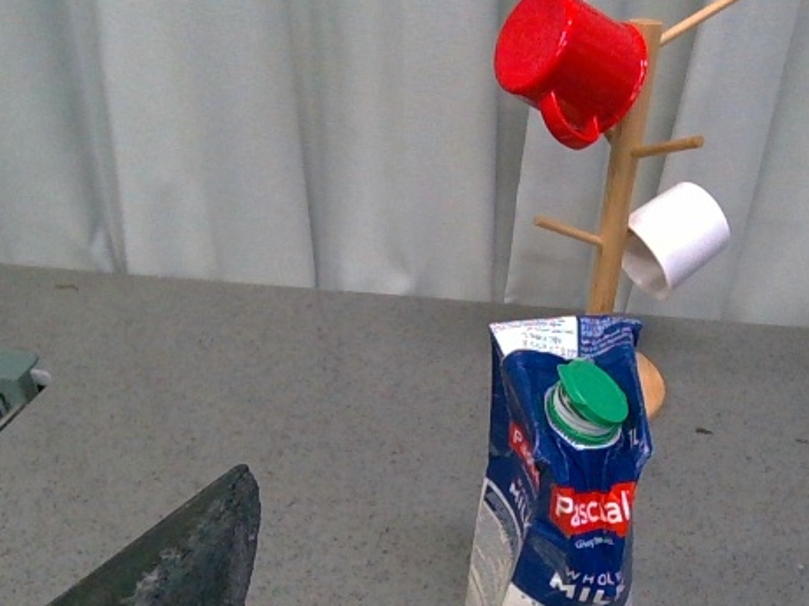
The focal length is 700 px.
[INFO] sideways alignment to the red mug @ <564, 56> (centimeters): right: 3.9
[INFO] forward gripper travel left to the red mug @ <564, 56> (centimeters): 35.6
